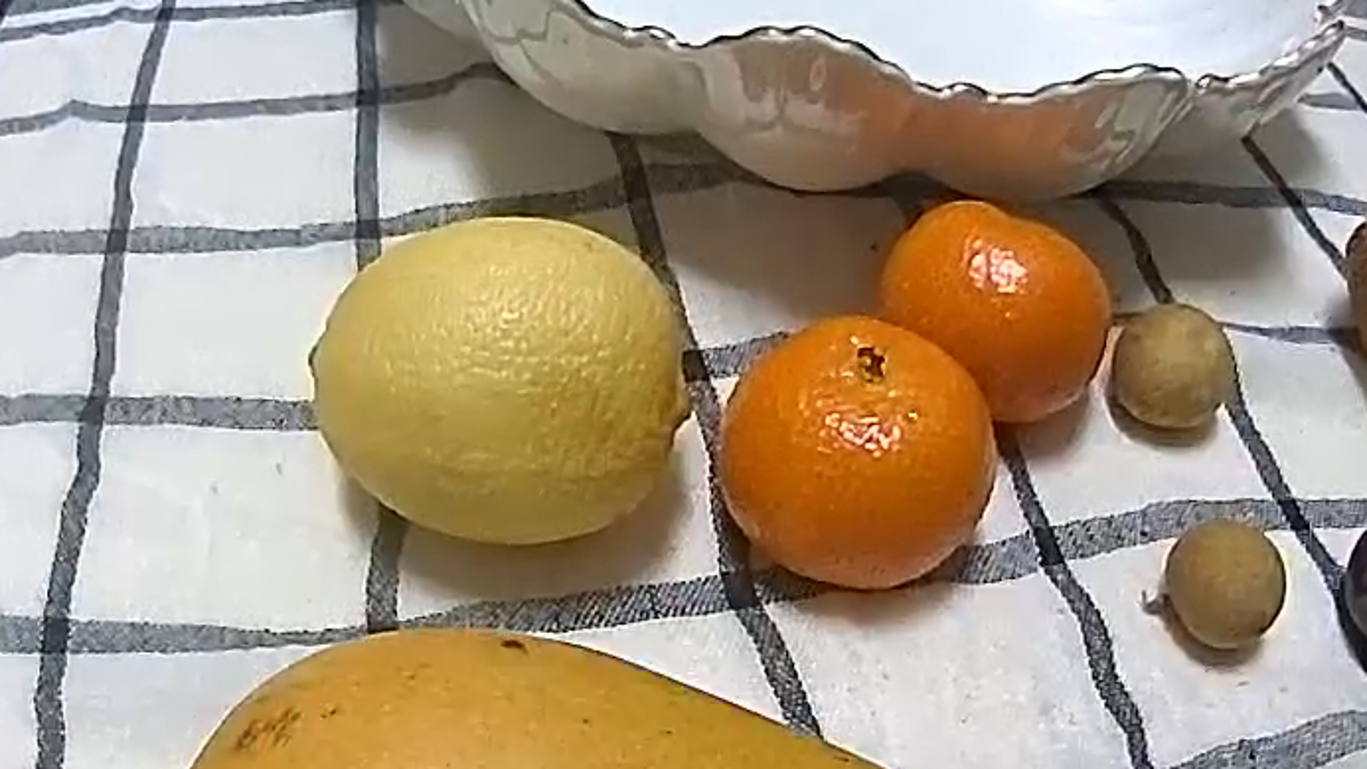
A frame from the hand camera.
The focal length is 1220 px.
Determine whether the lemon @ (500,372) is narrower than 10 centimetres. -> Yes
